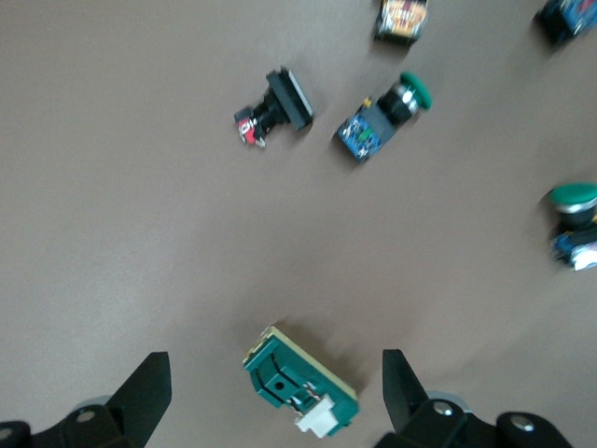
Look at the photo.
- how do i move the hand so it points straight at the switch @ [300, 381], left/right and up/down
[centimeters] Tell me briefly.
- 1.2cm to the right and 10.3cm down.
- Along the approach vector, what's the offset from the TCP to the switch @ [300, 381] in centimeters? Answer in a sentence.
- That'd be 15.7cm.
